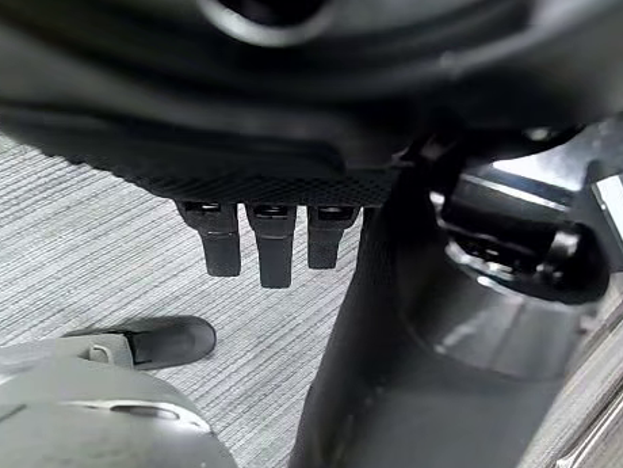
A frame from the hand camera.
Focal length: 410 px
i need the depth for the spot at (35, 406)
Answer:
~0.160 m.
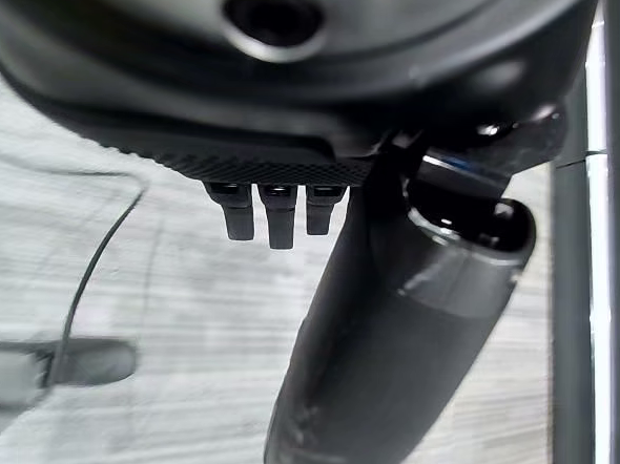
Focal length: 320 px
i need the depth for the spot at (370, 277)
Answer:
~0.071 m.
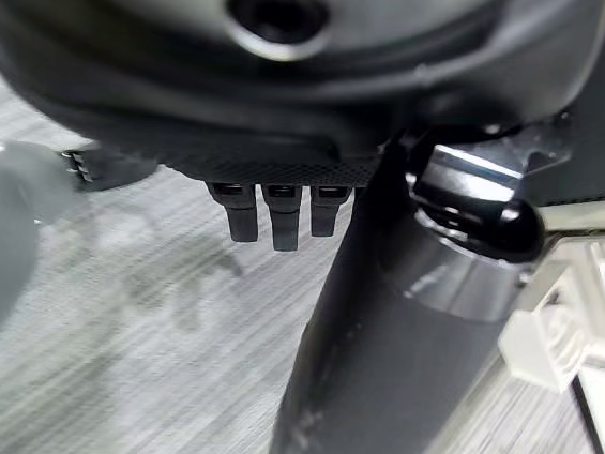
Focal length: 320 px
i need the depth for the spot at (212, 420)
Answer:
~0.601 m.
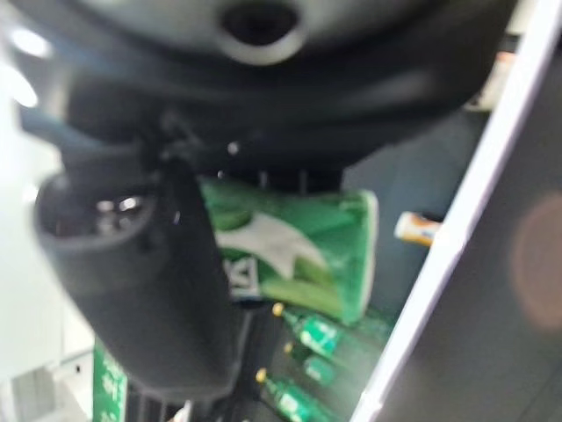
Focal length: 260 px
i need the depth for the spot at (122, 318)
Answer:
~0.060 m.
